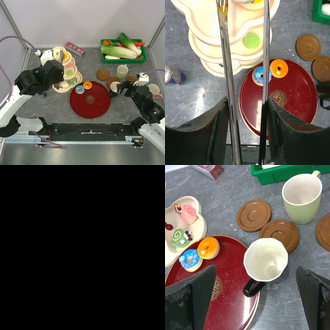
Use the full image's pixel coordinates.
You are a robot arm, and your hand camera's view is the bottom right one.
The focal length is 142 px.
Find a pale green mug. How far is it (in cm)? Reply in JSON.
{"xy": [301, 195], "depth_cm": 35.3}
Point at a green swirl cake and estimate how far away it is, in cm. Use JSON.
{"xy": [178, 235], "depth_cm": 45.8}
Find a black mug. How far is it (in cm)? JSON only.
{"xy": [265, 259], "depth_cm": 26.9}
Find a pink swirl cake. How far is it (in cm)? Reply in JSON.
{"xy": [188, 213], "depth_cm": 47.2}
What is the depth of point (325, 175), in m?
0.407
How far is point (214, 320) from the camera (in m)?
0.363
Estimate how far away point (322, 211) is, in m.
0.374
